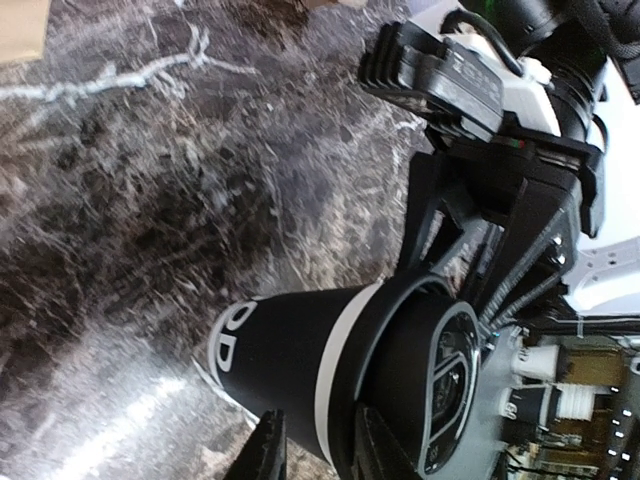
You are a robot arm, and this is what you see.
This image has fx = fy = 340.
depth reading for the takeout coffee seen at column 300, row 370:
11 centimetres
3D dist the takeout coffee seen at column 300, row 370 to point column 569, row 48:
22 centimetres
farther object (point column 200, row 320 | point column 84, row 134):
point column 200, row 320
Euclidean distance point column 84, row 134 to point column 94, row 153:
1 centimetre
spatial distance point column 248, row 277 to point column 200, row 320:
4 centimetres
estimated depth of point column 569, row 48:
14 centimetres
